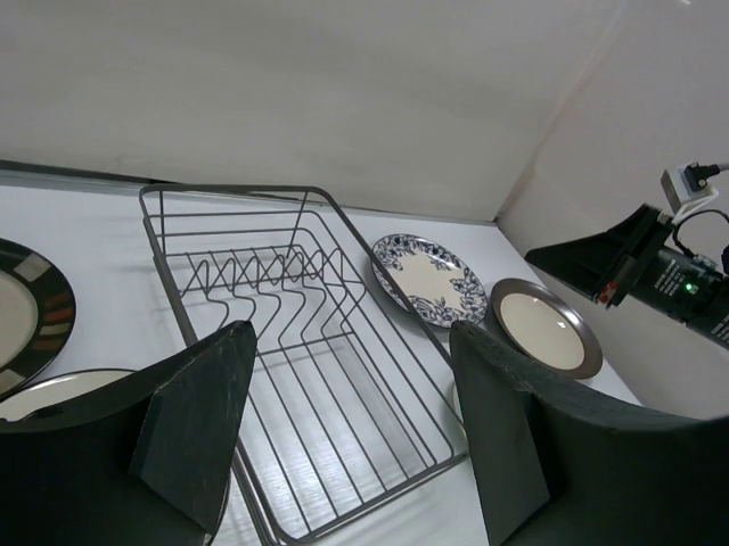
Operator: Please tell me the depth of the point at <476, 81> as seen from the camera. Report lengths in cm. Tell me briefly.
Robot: In this image, the depth of the point at <476, 81> is roughly 78.5 cm.
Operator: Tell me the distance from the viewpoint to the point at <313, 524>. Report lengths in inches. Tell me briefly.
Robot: The depth of the point at <313, 524> is 16.1 in.
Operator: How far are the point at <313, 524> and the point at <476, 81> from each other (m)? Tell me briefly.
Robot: From the point at <313, 524> to the point at <476, 81> it is 0.732 m.
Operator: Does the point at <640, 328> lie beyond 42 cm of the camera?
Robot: yes
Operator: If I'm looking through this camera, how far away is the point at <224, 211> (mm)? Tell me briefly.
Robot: The point at <224, 211> appears at a camera distance of 692 mm.
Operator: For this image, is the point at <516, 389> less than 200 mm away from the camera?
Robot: yes
